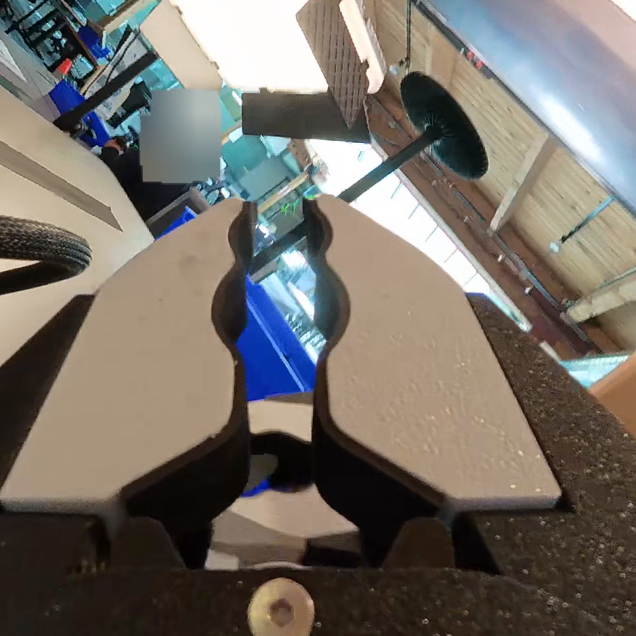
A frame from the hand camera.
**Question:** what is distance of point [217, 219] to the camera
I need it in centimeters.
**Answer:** Approx. 11.2 cm

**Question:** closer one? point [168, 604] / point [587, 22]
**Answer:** Point [168, 604]

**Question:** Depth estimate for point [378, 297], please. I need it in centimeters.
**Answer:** Approx. 9.4 cm

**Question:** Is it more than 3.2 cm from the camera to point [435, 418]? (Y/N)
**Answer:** Y

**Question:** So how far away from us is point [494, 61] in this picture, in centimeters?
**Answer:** Approx. 220.8 cm

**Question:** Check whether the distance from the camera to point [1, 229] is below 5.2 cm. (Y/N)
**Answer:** N

